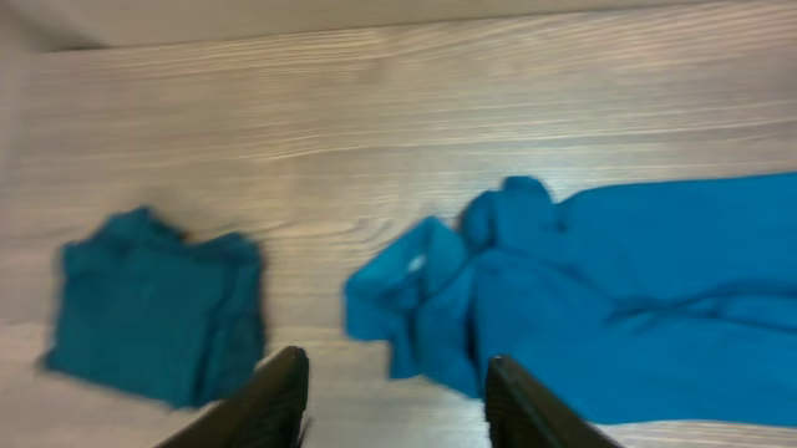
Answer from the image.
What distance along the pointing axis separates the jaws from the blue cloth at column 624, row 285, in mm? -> Roughly 282 mm.
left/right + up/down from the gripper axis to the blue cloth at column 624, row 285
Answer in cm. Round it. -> Right: 24 cm / down: 17 cm.
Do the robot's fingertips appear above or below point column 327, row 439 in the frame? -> Above.
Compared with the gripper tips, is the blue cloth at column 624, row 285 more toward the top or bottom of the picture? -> Top.
